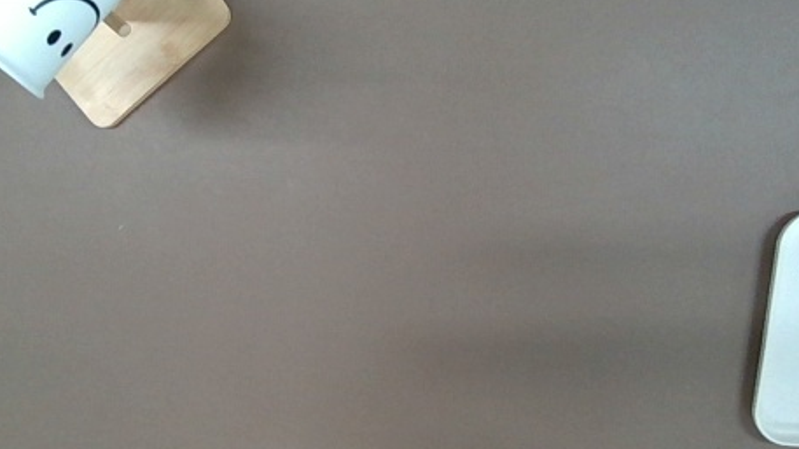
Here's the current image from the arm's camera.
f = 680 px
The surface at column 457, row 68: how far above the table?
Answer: about 0.0 inches
